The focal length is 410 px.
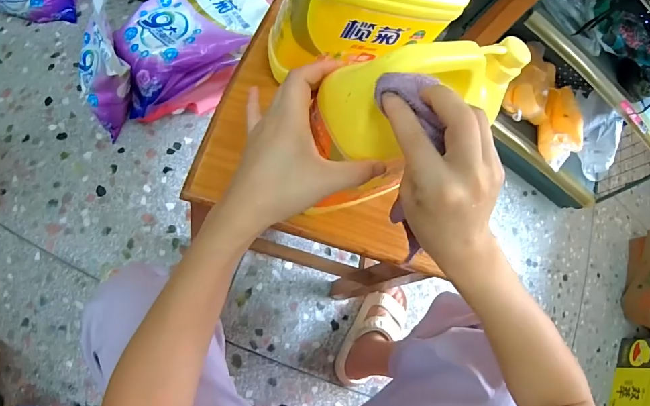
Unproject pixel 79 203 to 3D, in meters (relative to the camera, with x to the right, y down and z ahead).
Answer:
(-0.527, -0.016, 0.775)

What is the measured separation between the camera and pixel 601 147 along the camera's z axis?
107.4 centimetres

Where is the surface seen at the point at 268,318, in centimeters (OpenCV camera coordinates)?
(-12.1, 24.3, 84.7)

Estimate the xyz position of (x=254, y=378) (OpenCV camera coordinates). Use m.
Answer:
(-0.152, 0.363, 0.799)

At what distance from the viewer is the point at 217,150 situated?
0.474m

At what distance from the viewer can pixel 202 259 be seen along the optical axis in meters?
0.291

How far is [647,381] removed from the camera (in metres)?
1.035

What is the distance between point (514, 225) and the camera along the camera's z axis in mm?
1121

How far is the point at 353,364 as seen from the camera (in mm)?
799

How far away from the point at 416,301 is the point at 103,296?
75.2 centimetres

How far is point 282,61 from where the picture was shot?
1.564 ft

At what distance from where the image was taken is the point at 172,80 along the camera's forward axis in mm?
766

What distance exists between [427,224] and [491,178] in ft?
0.174

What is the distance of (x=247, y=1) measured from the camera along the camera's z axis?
0.792 meters
